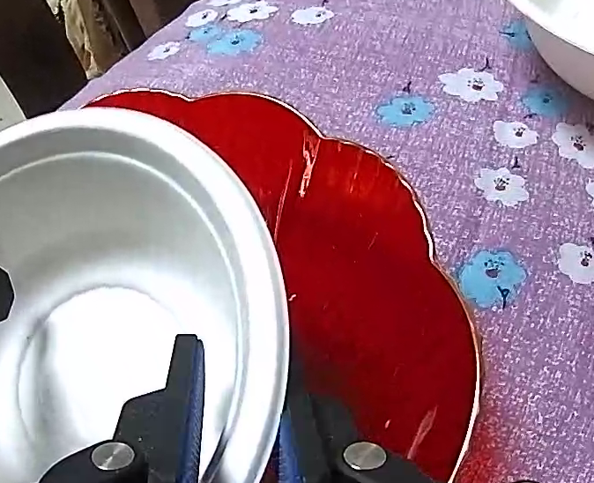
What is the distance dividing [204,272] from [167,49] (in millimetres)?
173

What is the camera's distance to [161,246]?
148mm

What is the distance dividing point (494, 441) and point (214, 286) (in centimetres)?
8.7

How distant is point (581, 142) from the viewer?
191 millimetres

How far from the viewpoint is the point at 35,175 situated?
0.474 feet

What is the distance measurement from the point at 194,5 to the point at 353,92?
0.141 m

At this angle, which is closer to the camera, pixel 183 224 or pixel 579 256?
pixel 183 224

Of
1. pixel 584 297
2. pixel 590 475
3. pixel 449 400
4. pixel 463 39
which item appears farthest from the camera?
pixel 463 39

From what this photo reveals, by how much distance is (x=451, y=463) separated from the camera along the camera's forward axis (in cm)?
9.0

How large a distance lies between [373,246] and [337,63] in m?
0.140

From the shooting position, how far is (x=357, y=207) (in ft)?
0.434

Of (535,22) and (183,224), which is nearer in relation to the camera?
(183,224)

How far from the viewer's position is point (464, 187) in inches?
7.40

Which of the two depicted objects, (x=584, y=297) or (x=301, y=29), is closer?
(x=584, y=297)

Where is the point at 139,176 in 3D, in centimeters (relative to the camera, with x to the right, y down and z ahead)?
(-4.2, -1.7, 13.9)

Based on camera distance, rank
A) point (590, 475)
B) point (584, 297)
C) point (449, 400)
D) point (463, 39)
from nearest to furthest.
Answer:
1. point (449, 400)
2. point (590, 475)
3. point (584, 297)
4. point (463, 39)

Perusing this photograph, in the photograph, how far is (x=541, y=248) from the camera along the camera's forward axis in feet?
0.548

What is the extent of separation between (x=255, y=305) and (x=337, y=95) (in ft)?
0.490

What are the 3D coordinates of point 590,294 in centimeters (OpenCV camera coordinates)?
(9.4, 1.8, 15.4)

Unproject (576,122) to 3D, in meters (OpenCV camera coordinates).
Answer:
(0.117, -0.047, 0.198)

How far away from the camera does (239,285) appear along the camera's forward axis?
0.363 ft

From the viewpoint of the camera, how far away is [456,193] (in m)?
0.187

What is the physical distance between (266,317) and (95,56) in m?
1.507
